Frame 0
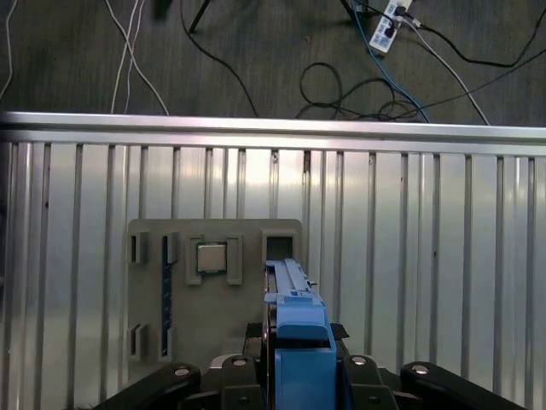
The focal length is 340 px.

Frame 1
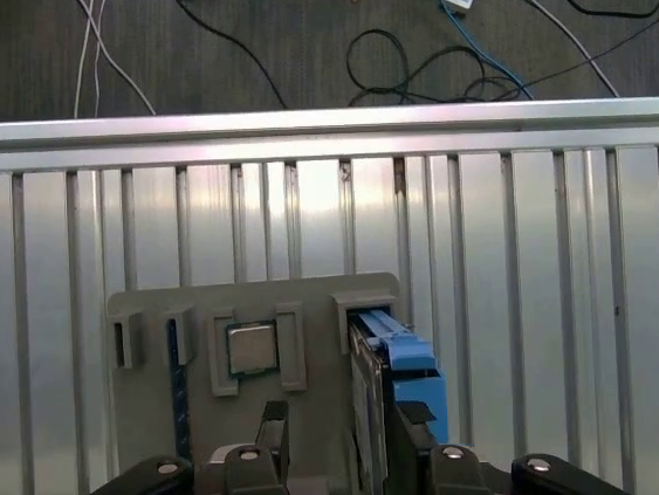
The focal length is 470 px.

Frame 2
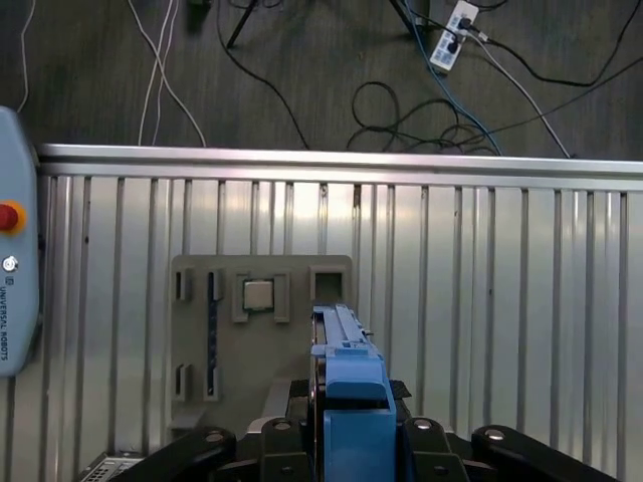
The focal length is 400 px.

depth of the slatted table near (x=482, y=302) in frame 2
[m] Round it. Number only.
0.47
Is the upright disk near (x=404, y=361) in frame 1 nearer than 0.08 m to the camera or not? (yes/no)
no
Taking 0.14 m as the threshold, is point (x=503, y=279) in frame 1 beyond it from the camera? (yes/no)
yes
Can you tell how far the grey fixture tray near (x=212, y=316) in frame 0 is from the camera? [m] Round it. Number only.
0.40
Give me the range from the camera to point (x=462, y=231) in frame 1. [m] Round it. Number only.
0.35
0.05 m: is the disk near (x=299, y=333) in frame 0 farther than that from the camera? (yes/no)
yes
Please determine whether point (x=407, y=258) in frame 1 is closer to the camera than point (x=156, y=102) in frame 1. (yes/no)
yes
